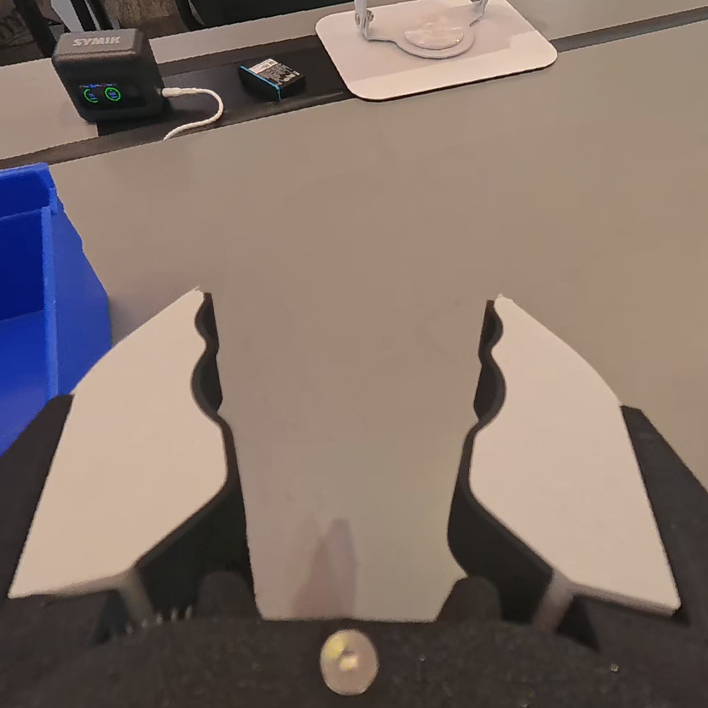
Q: I'd like the distance from the camera to the spot at pixel 54,522.
A: approximately 2.6 inches
Q: Give the depth of the small battery @ 272,78 relative to the camera.
A: approximately 17.7 inches
Q: Is the white tablet stand @ 432,50 nearer the camera than the spot at pixel 3,334 is?
A: no
Q: checking depth order, the spot at pixel 510,74 or the spot at pixel 250,244 nearer the camera?
A: the spot at pixel 250,244
Q: What's the camera-distance offset of the spot at pixel 353,604 beyond the spot at pixel 518,438?
A: approximately 6.5 inches
Q: Report the depth value at the spot at pixel 178,264.
A: approximately 13.9 inches
Q: Please determine how far apart the small battery @ 272,78 and the spot at pixel 54,522 are.
A: approximately 18.9 inches
